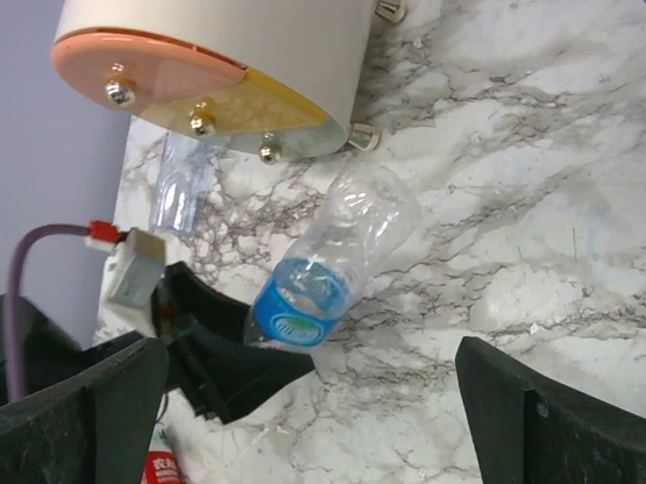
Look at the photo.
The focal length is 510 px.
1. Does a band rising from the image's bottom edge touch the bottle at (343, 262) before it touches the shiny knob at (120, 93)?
yes
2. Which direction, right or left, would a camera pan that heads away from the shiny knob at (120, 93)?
right
